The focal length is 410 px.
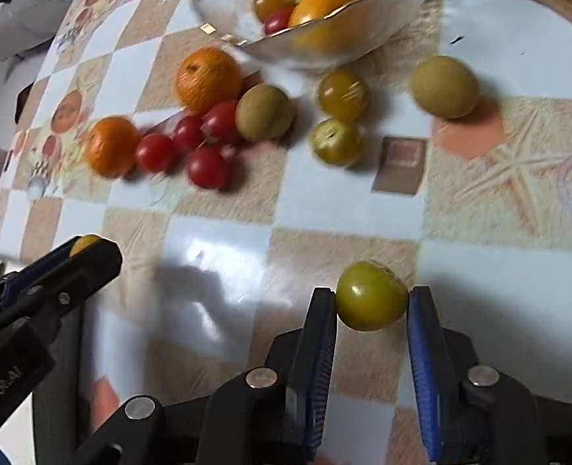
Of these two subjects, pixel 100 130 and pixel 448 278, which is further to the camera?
pixel 100 130

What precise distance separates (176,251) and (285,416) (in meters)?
0.147

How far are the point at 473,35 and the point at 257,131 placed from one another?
10.7 cm

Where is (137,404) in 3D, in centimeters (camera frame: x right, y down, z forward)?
(-3.1, 3.4, 7.2)

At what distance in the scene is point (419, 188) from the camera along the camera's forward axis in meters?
0.150

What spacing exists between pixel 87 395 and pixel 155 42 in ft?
0.812

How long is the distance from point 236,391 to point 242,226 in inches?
4.63

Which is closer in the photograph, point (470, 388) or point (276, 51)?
point (470, 388)

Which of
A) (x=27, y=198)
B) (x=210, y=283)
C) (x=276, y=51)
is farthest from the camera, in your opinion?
(x=27, y=198)

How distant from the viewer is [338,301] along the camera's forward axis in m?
0.123

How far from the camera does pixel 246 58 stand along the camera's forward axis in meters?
0.213

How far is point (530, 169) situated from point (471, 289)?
5.1cm

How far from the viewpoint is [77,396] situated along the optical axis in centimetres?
23.1

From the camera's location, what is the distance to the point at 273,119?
17.2 cm

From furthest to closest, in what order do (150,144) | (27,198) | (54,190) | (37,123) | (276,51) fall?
(37,123) > (27,198) > (54,190) > (150,144) > (276,51)

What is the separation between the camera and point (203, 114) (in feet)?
0.656

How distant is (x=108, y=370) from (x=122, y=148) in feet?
0.425

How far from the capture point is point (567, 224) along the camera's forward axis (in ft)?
0.389

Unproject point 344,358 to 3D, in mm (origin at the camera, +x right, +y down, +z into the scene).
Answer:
(21, 49, 151)

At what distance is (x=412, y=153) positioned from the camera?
15.4 cm

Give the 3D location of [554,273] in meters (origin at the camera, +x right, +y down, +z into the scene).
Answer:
(0.092, 0.016, 0.118)

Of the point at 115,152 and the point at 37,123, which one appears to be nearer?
the point at 115,152

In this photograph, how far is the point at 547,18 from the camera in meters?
0.134
